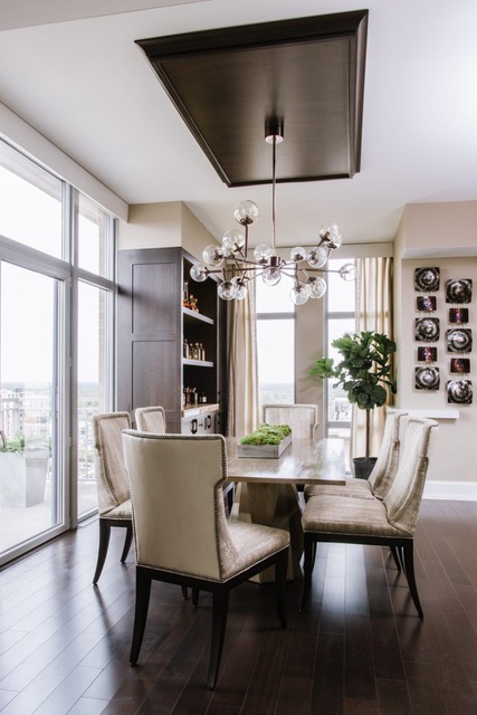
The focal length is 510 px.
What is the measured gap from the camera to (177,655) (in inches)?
86.9

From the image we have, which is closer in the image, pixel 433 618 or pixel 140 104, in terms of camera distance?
pixel 433 618

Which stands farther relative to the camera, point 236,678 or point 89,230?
point 89,230

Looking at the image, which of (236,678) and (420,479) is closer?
(236,678)

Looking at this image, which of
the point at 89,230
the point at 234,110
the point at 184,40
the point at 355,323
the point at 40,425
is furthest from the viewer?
the point at 355,323

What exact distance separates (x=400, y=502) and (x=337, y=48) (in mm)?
2278

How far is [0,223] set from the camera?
10.8 feet

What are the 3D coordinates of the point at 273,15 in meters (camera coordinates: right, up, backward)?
(0.16, 1.58, -2.36)

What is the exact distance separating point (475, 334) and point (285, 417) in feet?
7.60

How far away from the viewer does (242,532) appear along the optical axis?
241 centimetres

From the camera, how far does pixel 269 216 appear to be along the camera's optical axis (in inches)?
215

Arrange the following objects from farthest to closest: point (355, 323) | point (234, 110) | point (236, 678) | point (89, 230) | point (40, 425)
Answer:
1. point (355, 323)
2. point (89, 230)
3. point (40, 425)
4. point (234, 110)
5. point (236, 678)

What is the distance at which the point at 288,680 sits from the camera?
6.62 feet

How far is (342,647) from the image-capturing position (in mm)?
2287

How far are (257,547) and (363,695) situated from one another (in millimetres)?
668

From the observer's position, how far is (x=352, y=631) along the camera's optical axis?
244 centimetres

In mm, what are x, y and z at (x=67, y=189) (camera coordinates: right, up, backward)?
(-1371, 1349, -4121)

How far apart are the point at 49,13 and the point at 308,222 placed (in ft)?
14.0

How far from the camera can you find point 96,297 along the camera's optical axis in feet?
15.5

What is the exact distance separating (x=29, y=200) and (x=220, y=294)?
60.3 inches

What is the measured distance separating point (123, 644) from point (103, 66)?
2907 mm

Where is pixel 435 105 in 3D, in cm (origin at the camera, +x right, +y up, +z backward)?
(121, 154, -315)

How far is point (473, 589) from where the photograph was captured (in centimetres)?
295
